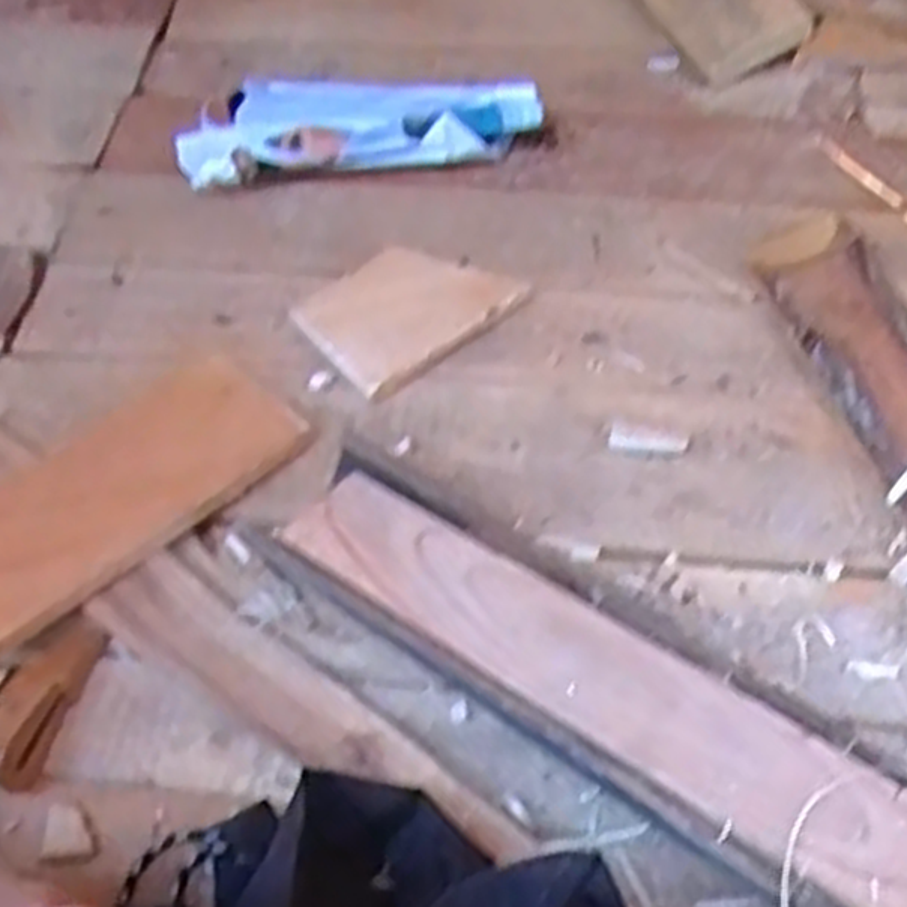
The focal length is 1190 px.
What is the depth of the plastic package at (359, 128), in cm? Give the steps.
Opposite edges: (175, 139), (543, 102)
Actual size ≈ 27.7 cm
Apparent size = √((543 − 175)² + (139 − 102)²) = 370 px
Depth = focal length × actual size / apparent size = 1190 × 27.7 / 370 = 89.1 cm
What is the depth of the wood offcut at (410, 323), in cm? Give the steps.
Opposite edges: (357, 391), (521, 280)
Actual size ≈ 13.3 cm
Apparent size = √((521 − 357)² + (391 − 280)²) = 198 px
Depth = focal length × actual size / apparent size = 1190 × 13.3 / 198 = 79.9 cm
